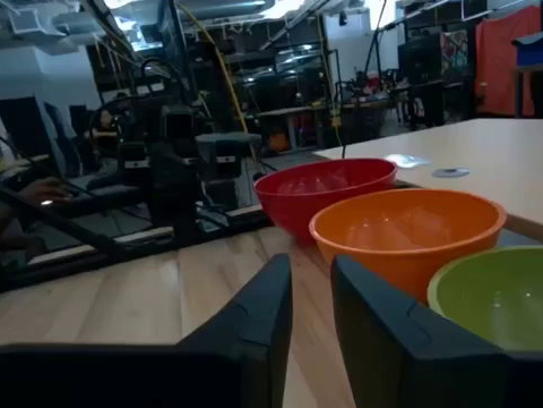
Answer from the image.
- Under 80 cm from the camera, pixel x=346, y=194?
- yes
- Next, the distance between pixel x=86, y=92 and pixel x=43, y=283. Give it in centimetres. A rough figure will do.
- Around 425 cm, point to point.
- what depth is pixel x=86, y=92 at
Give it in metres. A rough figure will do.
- About 4.23 m.
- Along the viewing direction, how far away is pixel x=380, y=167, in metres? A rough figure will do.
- That's 0.66 m.
